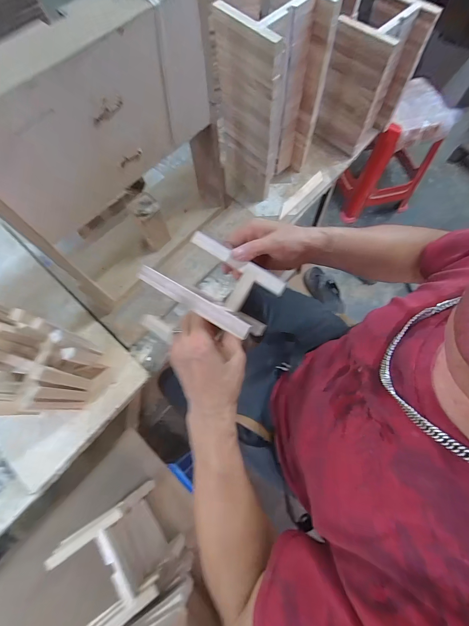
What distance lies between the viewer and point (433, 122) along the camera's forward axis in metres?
1.025

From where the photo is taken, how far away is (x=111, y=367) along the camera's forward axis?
1.961 ft

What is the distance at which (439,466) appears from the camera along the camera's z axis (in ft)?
0.540

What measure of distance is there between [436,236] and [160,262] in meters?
0.547

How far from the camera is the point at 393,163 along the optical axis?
1.479 m

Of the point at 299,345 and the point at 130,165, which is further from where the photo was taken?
the point at 299,345

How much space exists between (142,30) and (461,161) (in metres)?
1.709

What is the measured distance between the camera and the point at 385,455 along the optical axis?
0.197 meters

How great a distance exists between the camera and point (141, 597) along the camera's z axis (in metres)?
0.486

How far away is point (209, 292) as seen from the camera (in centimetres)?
67.7

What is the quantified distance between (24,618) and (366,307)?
1.431 m

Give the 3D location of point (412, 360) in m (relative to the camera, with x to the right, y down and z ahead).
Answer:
(0.135, 0.036, 0.210)

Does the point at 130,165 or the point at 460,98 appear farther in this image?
the point at 460,98

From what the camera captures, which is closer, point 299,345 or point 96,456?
point 299,345

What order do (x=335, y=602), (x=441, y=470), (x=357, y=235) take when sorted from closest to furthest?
(x=441, y=470), (x=335, y=602), (x=357, y=235)

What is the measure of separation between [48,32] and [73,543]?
0.780 m

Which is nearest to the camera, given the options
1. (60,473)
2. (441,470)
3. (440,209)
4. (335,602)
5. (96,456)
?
(441,470)

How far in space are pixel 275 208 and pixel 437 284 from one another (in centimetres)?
52.1

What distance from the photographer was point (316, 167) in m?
0.760

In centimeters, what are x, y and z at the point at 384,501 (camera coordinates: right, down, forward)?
(10.0, 12.6, 18.6)

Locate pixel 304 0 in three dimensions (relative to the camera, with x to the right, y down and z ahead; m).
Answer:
(0.115, -0.514, 0.457)

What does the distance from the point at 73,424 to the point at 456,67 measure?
244.5 centimetres

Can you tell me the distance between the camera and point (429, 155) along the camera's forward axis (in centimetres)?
116.8
